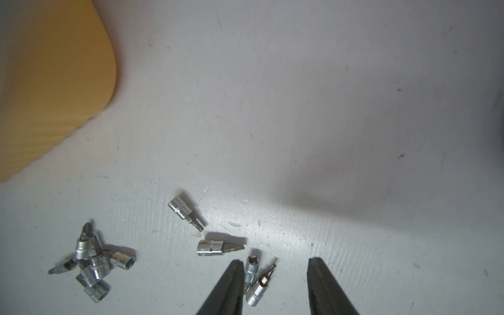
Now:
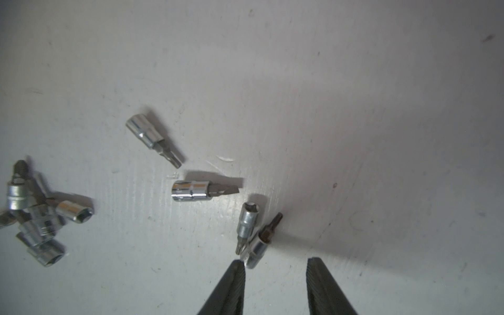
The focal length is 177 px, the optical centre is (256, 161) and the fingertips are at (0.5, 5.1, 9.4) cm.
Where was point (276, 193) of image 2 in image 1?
[270, 248]
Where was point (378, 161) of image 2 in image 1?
[341, 228]
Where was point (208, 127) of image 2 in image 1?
[222, 203]
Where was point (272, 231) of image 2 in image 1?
[268, 277]
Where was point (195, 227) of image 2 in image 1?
[212, 272]
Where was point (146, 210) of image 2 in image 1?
[175, 259]
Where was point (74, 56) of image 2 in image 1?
[133, 156]
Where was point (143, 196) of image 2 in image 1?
[174, 249]
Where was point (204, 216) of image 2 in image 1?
[218, 264]
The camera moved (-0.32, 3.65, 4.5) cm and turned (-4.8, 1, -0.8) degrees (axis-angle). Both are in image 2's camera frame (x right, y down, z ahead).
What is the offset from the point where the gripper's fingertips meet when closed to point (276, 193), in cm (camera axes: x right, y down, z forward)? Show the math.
In image 1: (270, 248)
Lens distortion: small, but non-square pixels can throw off triangulation
Depth ≈ 10.1 cm
Right of the camera = (x - centre x) · depth / focal length = (276 - 256) · 10.1 / 177 = 1.1 cm
Down from the camera = (y - centre y) · depth / focal length = (193 - 161) · 10.1 / 177 = 1.8 cm
From the fingertips = (right, down, depth) - fingertips = (1.1, 1.8, 10.1) - (0.5, 5.1, 9.4) = (0.6, -3.3, 0.7) cm
Between the fingers? no
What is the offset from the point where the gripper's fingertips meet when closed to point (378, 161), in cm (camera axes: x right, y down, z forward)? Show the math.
In image 1: (341, 228)
Lens distortion: small, but non-square pixels can throw off triangulation
Depth ≈ 9.2 cm
Right of the camera = (x - centre x) · depth / focal length = (378 - 256) · 9.2 / 177 = 6.3 cm
Down from the camera = (y - centre y) · depth / focal length = (161 - 161) · 9.2 / 177 = 0.0 cm
From the fingertips = (right, down, depth) - fingertips = (6.3, 0.0, 9.2) - (0.5, 5.1, 9.4) = (5.8, -5.1, -0.2) cm
Between the fingers? no
